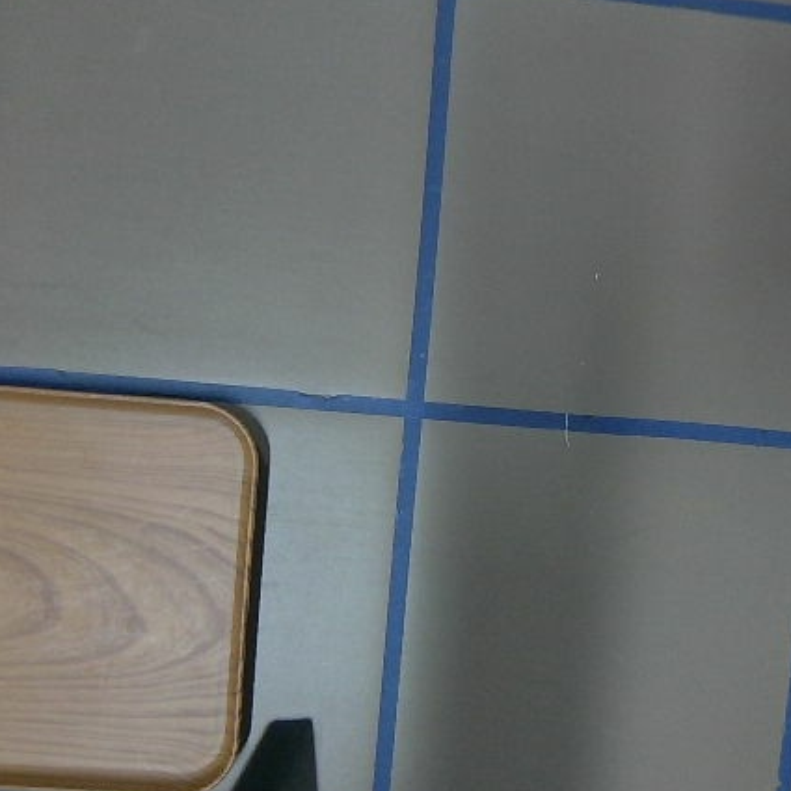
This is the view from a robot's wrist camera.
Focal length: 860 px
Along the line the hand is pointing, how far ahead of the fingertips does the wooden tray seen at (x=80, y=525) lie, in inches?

~12.3in

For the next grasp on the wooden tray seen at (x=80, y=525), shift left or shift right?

Left

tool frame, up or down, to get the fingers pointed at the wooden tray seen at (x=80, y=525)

Down

